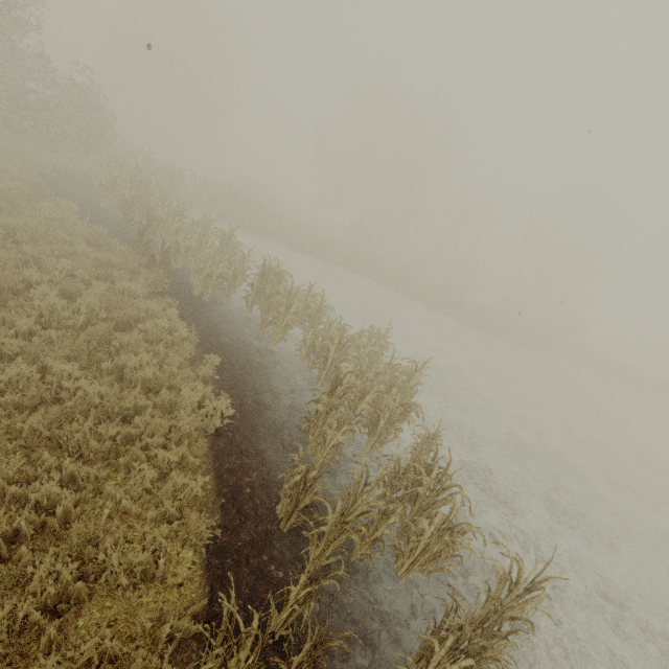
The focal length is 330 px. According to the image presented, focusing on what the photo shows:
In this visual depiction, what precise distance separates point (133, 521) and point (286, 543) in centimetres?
217

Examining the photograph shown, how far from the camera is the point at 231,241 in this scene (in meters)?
13.1

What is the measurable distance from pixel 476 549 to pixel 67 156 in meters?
24.7

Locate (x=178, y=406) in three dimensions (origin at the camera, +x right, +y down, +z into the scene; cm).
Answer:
(-290, 133, 620)

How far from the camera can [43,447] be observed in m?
4.62

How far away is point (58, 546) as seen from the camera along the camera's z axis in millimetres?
3891

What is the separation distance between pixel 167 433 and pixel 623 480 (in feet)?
54.5

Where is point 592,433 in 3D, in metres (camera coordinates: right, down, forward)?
(12.71, 4.87, 16.50)

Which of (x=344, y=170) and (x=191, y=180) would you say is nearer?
(x=191, y=180)

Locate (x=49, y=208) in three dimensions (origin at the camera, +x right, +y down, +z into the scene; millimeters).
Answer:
(-9500, -4201, 11156)

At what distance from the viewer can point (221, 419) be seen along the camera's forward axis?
6.30 m

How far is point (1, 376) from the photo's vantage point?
5004 millimetres

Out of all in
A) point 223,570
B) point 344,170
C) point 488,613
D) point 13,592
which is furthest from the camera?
point 344,170

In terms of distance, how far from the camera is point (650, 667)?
6.11 metres

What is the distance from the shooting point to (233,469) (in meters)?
5.80

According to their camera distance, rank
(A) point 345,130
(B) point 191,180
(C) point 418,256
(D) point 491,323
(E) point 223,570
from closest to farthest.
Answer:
(E) point 223,570
(B) point 191,180
(D) point 491,323
(C) point 418,256
(A) point 345,130

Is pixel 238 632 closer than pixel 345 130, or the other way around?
pixel 238 632

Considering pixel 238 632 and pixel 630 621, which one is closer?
pixel 238 632

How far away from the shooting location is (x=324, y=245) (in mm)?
24609
